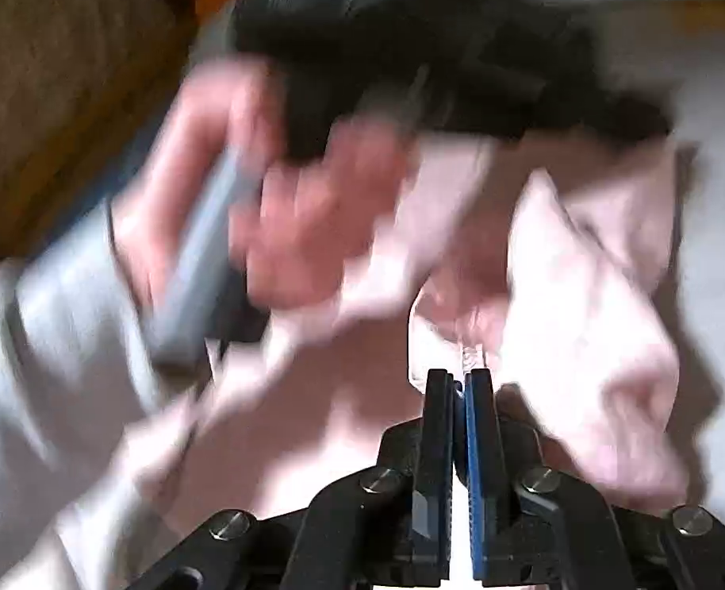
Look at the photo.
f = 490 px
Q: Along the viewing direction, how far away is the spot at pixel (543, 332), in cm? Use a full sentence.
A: From the viewpoint of this photo, the spot at pixel (543, 332) is 14.2 cm away.
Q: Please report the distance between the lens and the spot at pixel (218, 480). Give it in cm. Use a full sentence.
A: The distance between the lens and the spot at pixel (218, 480) is 24.7 cm.
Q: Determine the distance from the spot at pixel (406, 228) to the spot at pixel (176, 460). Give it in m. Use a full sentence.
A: A straight line from the spot at pixel (406, 228) to the spot at pixel (176, 460) would be 0.203 m long.
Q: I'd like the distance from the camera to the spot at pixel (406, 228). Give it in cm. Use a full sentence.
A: In camera coordinates, the spot at pixel (406, 228) has a depth of 27.3 cm.
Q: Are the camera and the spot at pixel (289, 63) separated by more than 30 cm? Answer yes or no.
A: No
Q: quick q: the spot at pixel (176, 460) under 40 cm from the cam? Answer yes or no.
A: Yes
